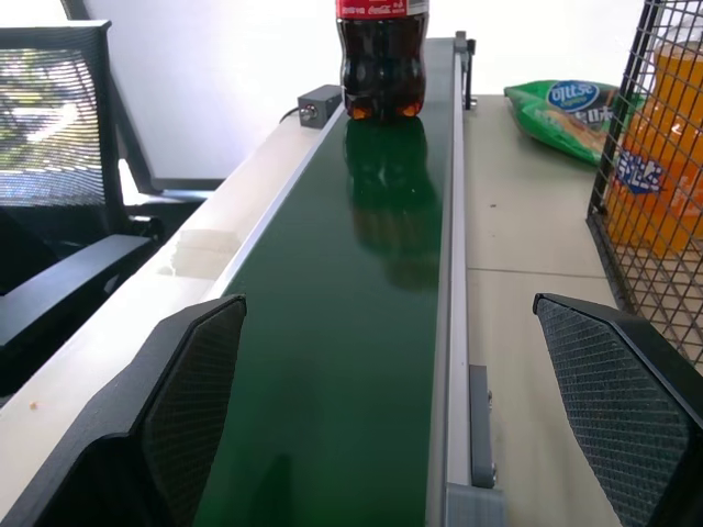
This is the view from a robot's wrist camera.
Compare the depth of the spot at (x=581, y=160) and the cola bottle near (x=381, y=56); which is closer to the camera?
cola bottle near (x=381, y=56)

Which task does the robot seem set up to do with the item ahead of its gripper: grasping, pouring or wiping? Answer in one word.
Grasping

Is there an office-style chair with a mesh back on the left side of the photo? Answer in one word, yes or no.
Yes

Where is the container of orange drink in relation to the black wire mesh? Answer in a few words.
Behind the mesh

